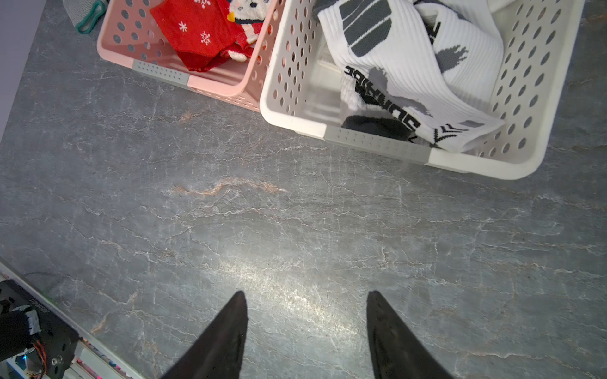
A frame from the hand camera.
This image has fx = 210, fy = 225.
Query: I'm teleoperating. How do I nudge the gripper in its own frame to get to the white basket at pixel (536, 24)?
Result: Right 18.7 centimetres, up 12.0 centimetres, forward 14.8 centimetres.
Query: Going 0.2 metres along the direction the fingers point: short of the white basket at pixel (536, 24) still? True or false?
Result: False.
